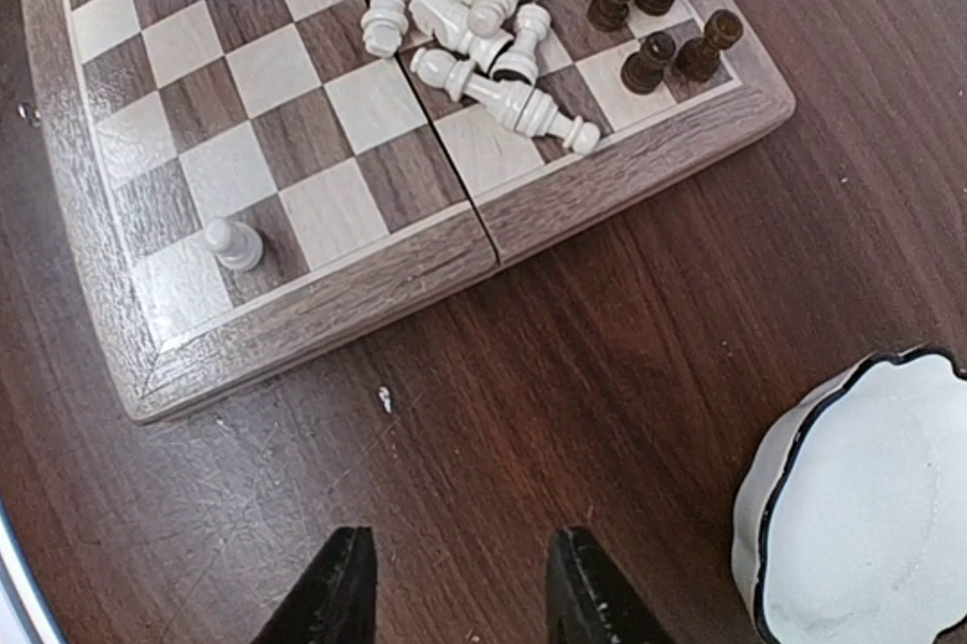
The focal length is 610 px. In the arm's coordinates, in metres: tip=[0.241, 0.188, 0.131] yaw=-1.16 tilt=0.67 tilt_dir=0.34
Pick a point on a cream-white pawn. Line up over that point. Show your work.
Cream-white pawn: pixel (520, 107)
Going straight down, the gripper lands at: (444, 467)
Gap right in the picture ≈ 0.026 m
Gap up in the picture ≈ 0.121 m
Picture right, in the arm's axes = (cos(yaw), sin(yaw)) = (cos(-1.16), sin(-1.16)) = (0.399, -0.917)
Picture up, in the arm's axes = (-sin(yaw), cos(yaw)) = (0.917, 0.399)
Move = gap right × picture right + gap up × picture up = 0.026 × (0.399, -0.917) + 0.121 × (0.917, 0.399) = (0.121, 0.024) m
Goal = tip + move = (0.241, 0.188) + (0.121, 0.024) = (0.362, 0.212) m
Length of the move = √(0.121² + 0.024²) = 0.123 m
Lined up before the move (within 0.02 m)? 0.123 ≥ 0.02, so no
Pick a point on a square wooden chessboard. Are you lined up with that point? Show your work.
Square wooden chessboard: pixel (209, 85)
Going straight down, the gripper lands at: (444, 467)
Gap right in the picture ≈ -0.087 m
Gap up in the picture ≈ 0.139 m
Picture right, in the arm's axes = (cos(yaw), sin(yaw)) = (cos(-1.16), sin(-1.16)) = (0.399, -0.917)
Picture up, in the arm's axes = (-sin(yaw), cos(yaw)) = (0.917, 0.399)
Move = gap right × picture right + gap up × picture up = -0.087 × (0.399, -0.917) + 0.139 × (0.917, 0.399) = (0.093, 0.135) m
Goal = tip + move = (0.241, 0.188) + (0.093, 0.135) = (0.334, 0.323) m
Length of the move = √(0.093² + 0.135²) = 0.164 m
Lined up (within 0.02 m)? 0.164 ≥ 0.02, so no
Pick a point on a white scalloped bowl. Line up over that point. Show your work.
White scalloped bowl: pixel (867, 511)
Going straight down, the gripper lands at: (444, 467)
Gap right in the picture ≈ 0.179 m
Gap up in the picture ≈ -0.039 m
Picture right, in the arm's axes = (cos(yaw), sin(yaw)) = (cos(-1.16), sin(-1.16)) = (0.399, -0.917)
Picture up, in the arm's axes = (-sin(yaw), cos(yaw)) = (0.917, 0.399)
Move = gap right × picture right + gap up × picture up = 0.179 × (0.399, -0.917) + (-0.039) × (0.917, 0.399) = (0.036, -0.180) m
Goal = tip + move = (0.241, 0.188) + (0.036, -0.180) = (0.277, 0.008) m
Length of the move = √(0.036² + (-0.180)²) = 0.184 m
Lined up before the move (within 0.02 m)? 0.184 ≥ 0.02, so no
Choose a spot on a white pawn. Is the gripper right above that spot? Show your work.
White pawn: pixel (236, 245)
Going straight down, the gripper lands at: (444, 467)
Gap right in the picture ≈ -0.068 m
Gap up in the picture ≈ 0.075 m
Picture right, in the arm's axes = (cos(yaw), sin(yaw)) = (cos(-1.16), sin(-1.16)) = (0.399, -0.917)
Picture up, in the arm's axes = (-sin(yaw), cos(yaw)) = (0.917, 0.399)
Move = gap right × picture right + gap up × picture up = -0.068 × (0.399, -0.917) + 0.075 × (0.917, 0.399) = (0.042, 0.092) m
Goal = tip + move = (0.241, 0.188) + (0.042, 0.092) = (0.283, 0.280) m
Length of the move = √(0.042² + 0.092²) = 0.101 m
Lined up (within 0.02 m)? 0.101 ≥ 0.02, so no
